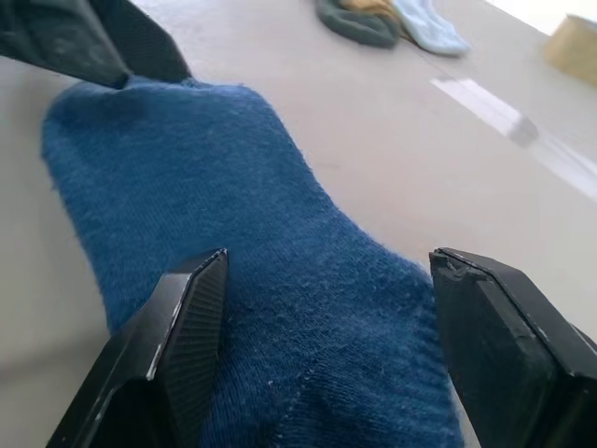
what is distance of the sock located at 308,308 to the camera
Around 100 mm

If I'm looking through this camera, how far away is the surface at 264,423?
Around 82 mm

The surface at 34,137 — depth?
Around 131 mm

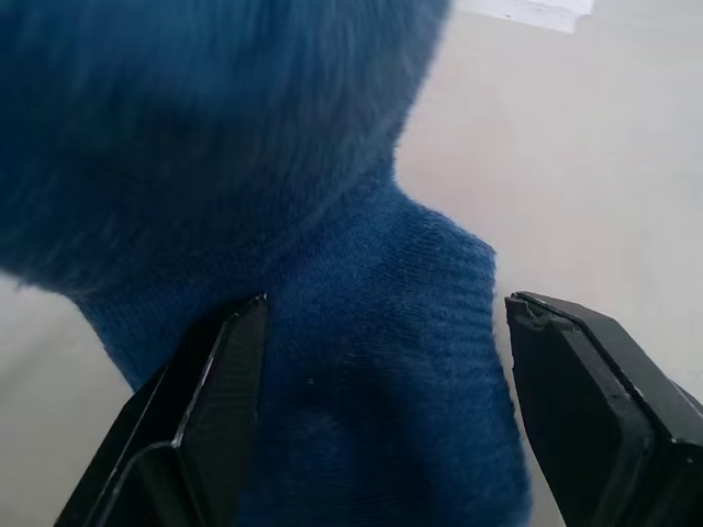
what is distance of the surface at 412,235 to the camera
Around 108 mm

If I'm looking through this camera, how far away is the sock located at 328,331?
Around 97 mm

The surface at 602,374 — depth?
Around 66 mm

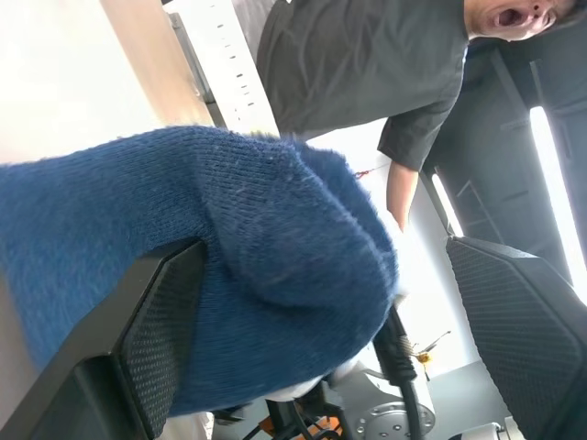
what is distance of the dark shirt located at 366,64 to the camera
Around 827 mm

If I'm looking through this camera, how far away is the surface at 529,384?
Around 67 mm

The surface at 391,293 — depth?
Around 95 mm

